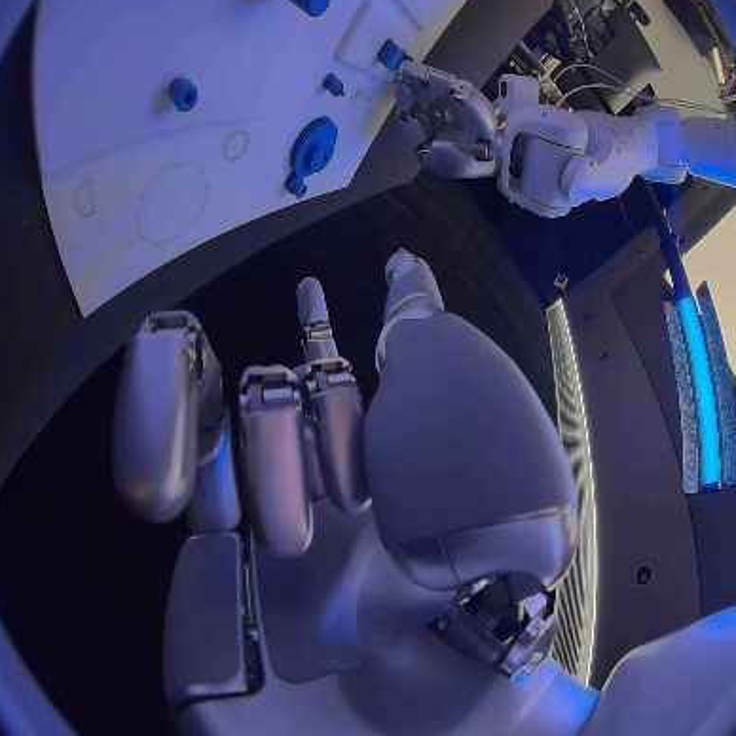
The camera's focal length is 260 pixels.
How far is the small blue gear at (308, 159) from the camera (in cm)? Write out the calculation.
Physical size ≈ 7.8 cm
Opposite edges: (292, 192), (329, 118)
Size in the image = √((329 - 292)² + (192 - 118)²) = 83 px
Distance = focal length · physical size / size in the image = 260 · 7.8 / 83 = 24.4 cm
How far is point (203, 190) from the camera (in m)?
0.17
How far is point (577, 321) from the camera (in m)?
1.91
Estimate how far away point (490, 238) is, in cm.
212.3
